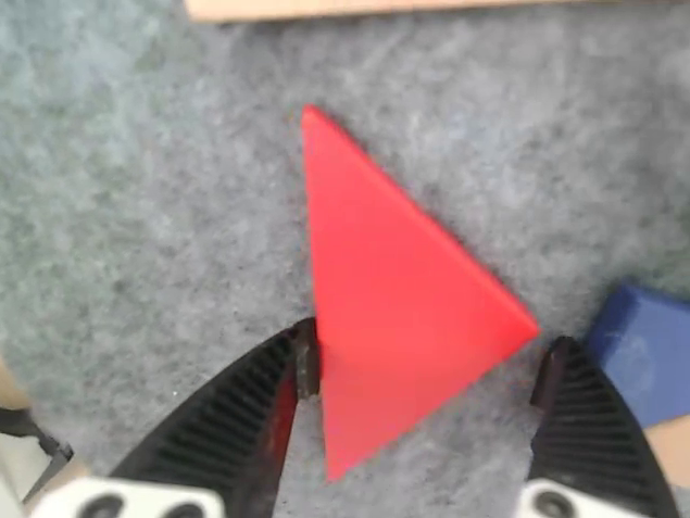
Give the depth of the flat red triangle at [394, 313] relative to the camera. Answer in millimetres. 106 mm.
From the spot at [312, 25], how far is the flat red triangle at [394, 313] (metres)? 0.06 m.
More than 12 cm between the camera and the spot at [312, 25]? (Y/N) N.
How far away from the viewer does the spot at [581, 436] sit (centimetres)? 9 cm.
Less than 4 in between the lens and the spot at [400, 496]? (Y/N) N.
